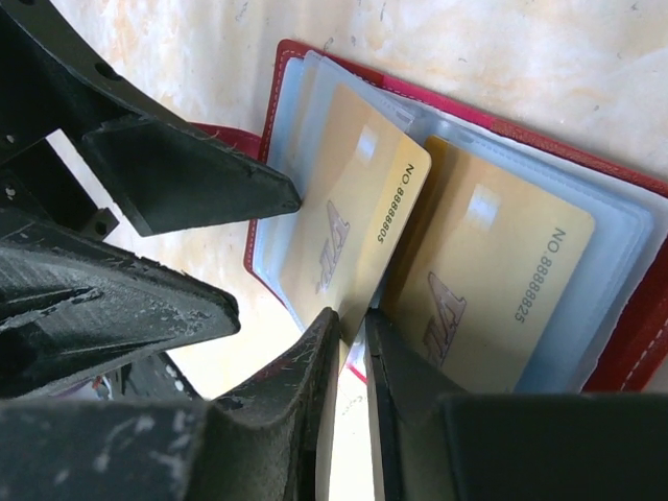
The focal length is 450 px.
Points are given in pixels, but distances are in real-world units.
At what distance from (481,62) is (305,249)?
8.8 cm

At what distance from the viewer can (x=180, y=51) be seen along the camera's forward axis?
25.1 cm

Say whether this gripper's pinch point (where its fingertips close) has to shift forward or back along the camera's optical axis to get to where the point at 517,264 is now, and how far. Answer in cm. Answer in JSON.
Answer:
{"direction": "back", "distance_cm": 4.4}

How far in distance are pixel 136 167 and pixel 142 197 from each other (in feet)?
0.05

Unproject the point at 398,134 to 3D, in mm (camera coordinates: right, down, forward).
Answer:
(18, -32, 122)

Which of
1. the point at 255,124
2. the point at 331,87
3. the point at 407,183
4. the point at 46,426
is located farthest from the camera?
the point at 255,124

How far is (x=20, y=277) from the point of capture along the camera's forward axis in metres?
0.12

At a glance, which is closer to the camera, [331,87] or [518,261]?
[518,261]

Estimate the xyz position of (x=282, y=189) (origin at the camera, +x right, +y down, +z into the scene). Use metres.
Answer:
(-0.019, -0.022, 0.168)

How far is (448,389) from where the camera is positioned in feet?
0.26

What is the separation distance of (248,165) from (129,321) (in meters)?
0.07

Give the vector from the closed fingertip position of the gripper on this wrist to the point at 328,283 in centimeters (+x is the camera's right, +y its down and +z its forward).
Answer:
(-0.8, -1.0, 0.7)

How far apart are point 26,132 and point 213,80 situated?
0.298 ft

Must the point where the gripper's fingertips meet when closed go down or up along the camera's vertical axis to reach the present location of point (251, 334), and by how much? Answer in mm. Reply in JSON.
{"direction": "down", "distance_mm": 22}

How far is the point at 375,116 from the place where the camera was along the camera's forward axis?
132 millimetres

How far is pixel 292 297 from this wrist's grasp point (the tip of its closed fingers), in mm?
39

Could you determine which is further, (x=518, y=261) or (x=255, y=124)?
(x=255, y=124)

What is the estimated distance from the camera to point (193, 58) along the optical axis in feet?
0.79

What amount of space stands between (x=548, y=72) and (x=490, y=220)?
38 millimetres

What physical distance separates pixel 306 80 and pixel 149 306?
0.318 ft

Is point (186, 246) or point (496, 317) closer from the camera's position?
point (496, 317)

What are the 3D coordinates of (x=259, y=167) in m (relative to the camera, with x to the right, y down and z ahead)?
(-0.027, -0.030, 0.165)

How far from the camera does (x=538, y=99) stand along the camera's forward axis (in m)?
0.11

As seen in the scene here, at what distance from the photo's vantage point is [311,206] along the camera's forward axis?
0.17m

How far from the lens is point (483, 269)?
4.42 inches

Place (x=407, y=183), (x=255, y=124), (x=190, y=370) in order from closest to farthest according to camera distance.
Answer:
(x=407, y=183), (x=255, y=124), (x=190, y=370)

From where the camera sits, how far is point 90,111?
0.16 metres
